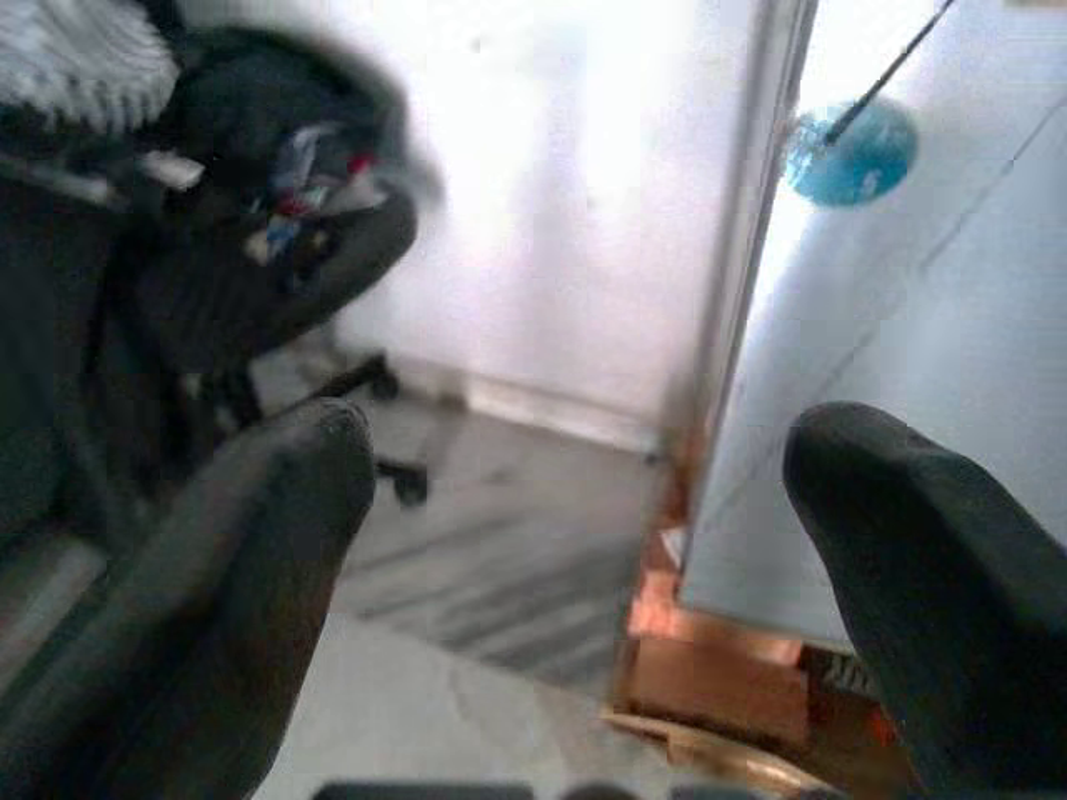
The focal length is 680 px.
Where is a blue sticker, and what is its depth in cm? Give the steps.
Position in the image: (854, 170)
Opposite edges: (844, 103), (858, 204)
Size in pixels = √((858 - 844)² + (204 - 103)²) = 102 px
True size ≈ 6.2 cm
Depth = focal length × true size / size in pixels = 680 × 6.2 / 102 = 41.3 cm
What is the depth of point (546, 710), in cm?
83.8
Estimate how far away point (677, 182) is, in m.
0.909
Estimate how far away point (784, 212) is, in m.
0.446
